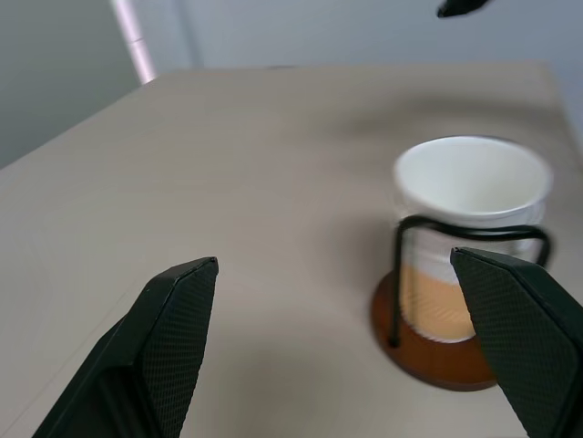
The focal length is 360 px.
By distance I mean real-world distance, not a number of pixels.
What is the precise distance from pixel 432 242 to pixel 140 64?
87.1 centimetres

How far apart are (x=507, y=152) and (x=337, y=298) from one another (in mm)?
154

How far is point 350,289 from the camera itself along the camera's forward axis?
0.285m

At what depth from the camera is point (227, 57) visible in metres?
0.835

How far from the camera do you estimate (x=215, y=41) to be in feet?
2.704

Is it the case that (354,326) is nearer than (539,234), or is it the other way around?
(539,234)

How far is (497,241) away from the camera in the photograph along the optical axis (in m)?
0.165

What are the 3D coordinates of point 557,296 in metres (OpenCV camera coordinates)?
(0.051, 0.014, 0.068)

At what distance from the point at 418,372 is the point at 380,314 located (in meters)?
0.048

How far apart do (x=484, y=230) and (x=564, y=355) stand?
0.114 m

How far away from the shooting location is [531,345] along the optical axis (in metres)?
0.068

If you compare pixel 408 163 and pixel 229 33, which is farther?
pixel 229 33

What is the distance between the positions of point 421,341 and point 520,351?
17.9 cm

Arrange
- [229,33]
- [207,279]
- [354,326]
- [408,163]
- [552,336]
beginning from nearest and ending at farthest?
[552,336] → [207,279] → [408,163] → [354,326] → [229,33]

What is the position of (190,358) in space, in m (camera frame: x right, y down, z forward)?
(-0.022, 0.031, 0.080)

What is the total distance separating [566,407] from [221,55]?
35.67 inches

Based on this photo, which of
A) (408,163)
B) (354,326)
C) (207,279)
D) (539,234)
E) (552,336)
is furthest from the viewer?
(354,326)

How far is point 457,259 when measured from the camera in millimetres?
101

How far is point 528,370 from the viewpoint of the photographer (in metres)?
0.069

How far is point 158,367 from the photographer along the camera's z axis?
65 millimetres

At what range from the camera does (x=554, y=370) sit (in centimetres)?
6.2

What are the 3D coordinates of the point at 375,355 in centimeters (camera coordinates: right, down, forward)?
(5.7, 9.1, 24.3)

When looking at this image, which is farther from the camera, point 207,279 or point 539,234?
point 539,234
